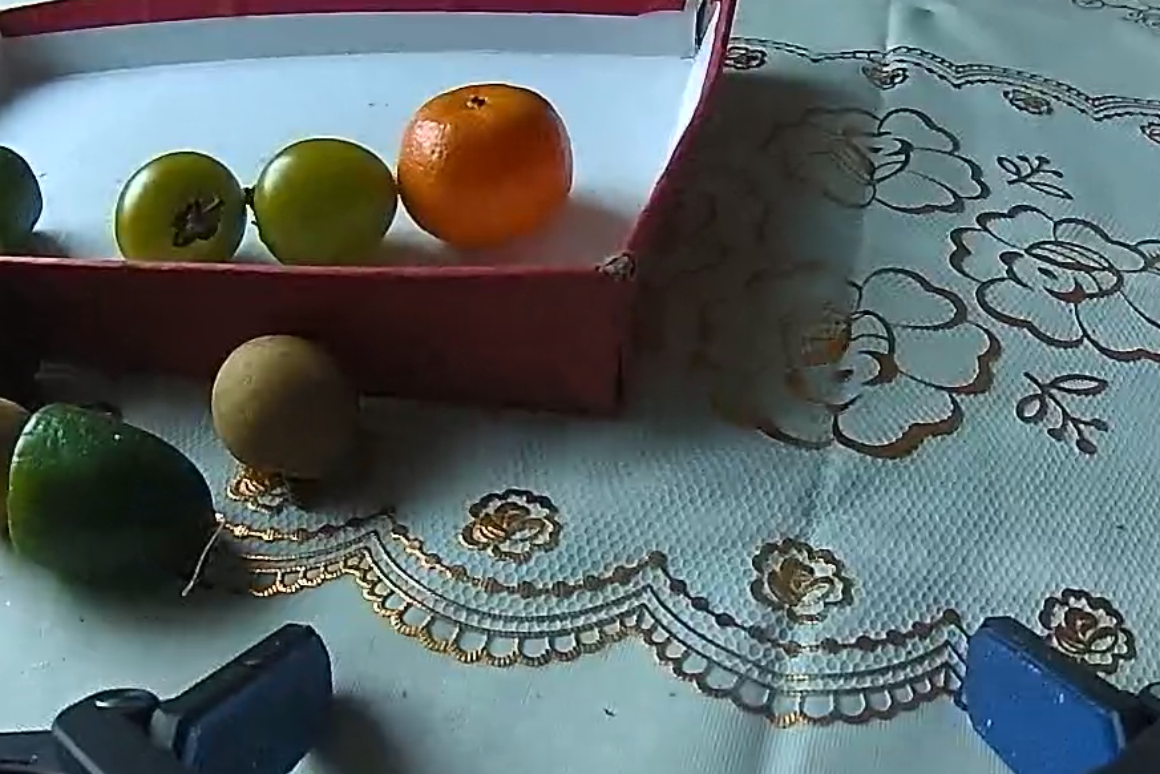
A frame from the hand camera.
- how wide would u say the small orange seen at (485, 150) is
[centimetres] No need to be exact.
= 4
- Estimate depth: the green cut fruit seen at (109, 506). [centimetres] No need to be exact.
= 16
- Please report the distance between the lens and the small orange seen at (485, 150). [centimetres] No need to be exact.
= 23
